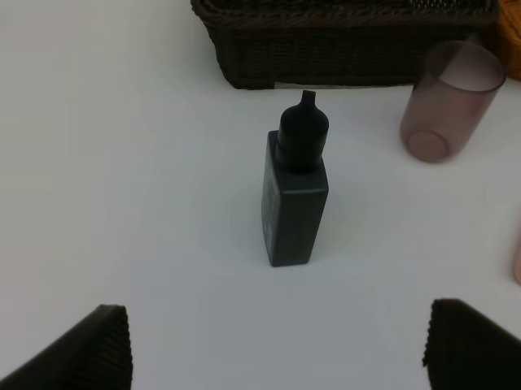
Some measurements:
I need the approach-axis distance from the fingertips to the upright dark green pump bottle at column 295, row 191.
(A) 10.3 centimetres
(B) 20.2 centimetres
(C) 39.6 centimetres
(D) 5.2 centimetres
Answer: (B)
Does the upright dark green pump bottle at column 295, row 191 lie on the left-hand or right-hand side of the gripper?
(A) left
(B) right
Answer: (B)
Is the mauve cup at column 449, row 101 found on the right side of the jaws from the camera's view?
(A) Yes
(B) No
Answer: (A)
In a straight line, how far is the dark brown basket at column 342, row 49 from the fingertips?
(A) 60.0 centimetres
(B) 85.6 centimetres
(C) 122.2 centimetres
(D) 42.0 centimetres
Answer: (D)
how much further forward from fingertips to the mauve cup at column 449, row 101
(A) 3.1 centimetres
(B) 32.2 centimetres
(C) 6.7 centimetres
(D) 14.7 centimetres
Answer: (B)
